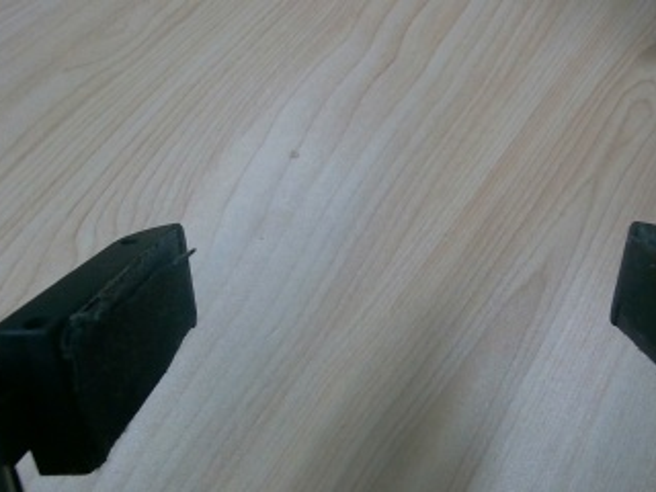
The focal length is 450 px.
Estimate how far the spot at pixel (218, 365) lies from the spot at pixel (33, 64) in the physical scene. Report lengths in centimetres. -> 17.8 centimetres
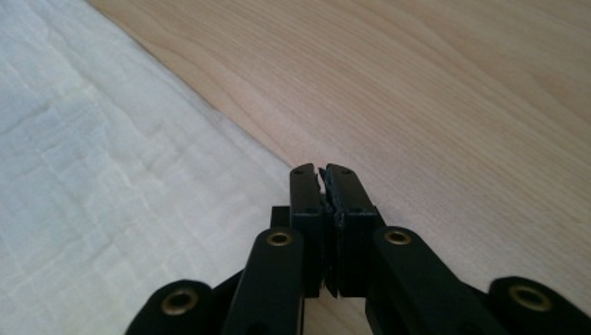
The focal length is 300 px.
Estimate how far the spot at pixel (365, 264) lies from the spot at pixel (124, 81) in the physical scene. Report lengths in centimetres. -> 16.1 centimetres
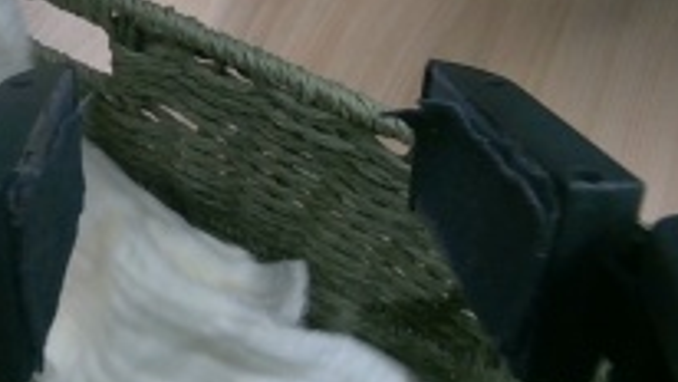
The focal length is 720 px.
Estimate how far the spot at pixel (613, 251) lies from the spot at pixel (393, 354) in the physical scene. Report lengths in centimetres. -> 18.0 centimetres
